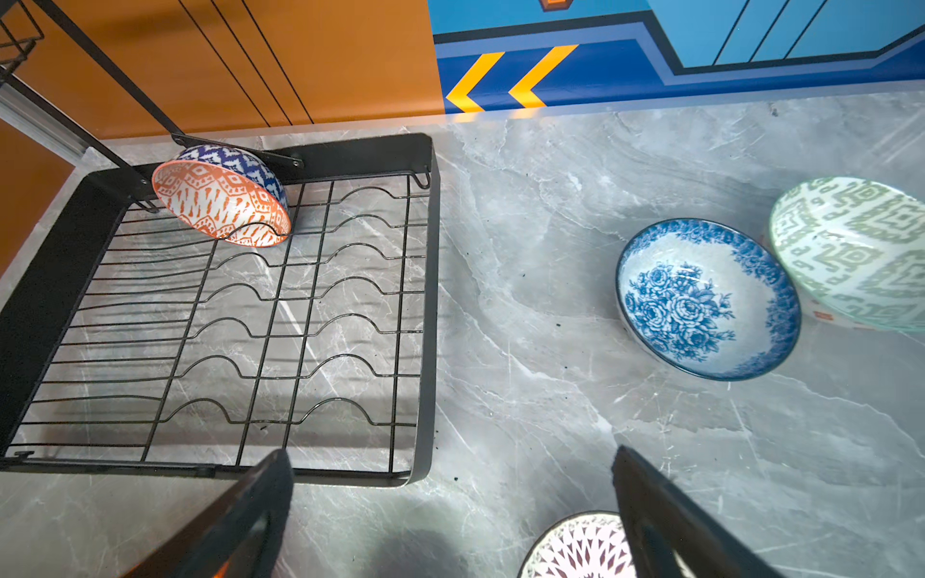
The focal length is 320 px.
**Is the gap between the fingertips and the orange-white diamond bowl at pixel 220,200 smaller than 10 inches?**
no

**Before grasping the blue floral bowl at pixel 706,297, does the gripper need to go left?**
no

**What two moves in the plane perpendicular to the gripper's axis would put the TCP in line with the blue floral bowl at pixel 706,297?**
right: 8.6 inches; down: 1.9 inches

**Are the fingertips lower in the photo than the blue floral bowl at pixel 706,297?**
yes

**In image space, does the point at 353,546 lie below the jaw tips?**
yes

